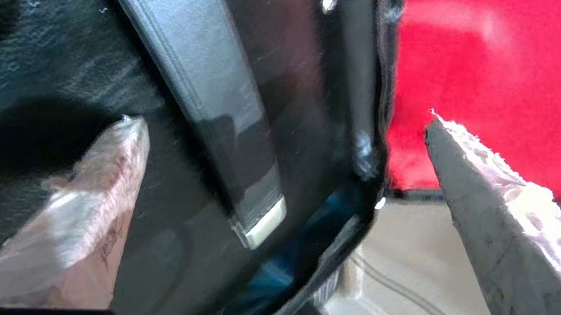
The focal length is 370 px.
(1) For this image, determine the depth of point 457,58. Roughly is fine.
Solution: 0.20m
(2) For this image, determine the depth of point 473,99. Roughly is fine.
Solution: 0.21m
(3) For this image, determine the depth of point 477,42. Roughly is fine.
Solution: 0.19m
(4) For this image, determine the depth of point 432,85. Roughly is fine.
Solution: 0.22m
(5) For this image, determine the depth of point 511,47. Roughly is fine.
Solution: 0.19m
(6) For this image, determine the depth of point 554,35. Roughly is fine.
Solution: 0.18m
